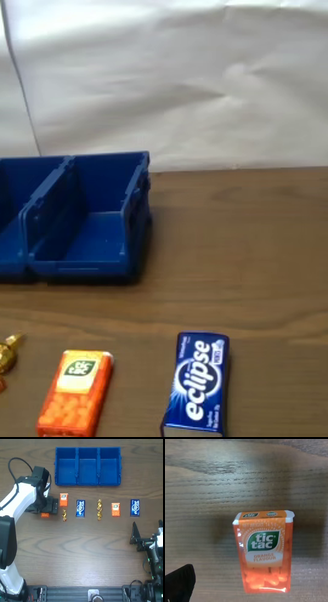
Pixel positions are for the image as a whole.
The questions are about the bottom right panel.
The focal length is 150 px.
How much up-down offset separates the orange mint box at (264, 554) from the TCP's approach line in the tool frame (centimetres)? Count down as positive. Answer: -1.1
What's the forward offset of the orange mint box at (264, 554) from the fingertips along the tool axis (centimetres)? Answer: 0.8
